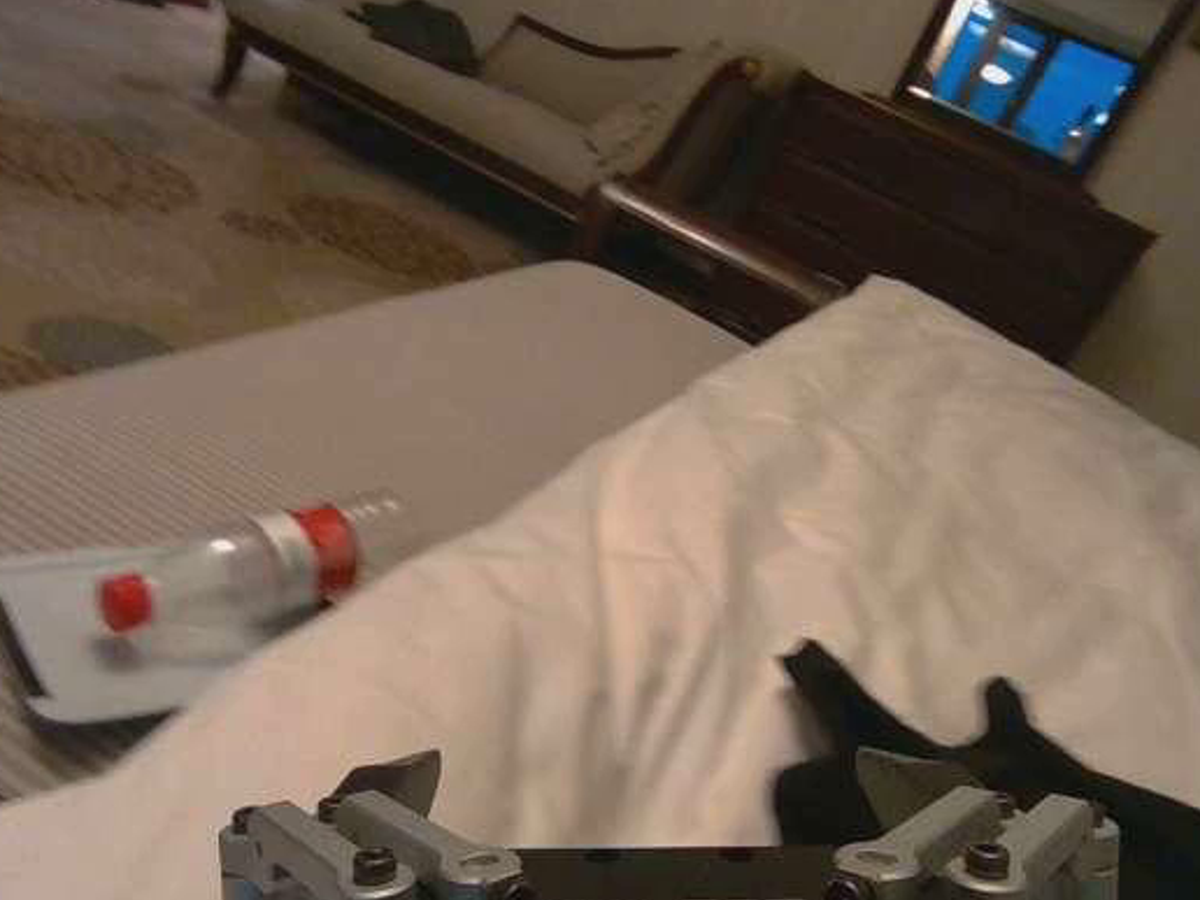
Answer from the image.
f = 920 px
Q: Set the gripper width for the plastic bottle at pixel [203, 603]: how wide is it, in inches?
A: 2.5 in.
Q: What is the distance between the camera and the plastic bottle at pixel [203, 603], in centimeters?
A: 54.3 cm.
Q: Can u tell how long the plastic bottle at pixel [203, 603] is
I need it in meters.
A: 0.193 m.
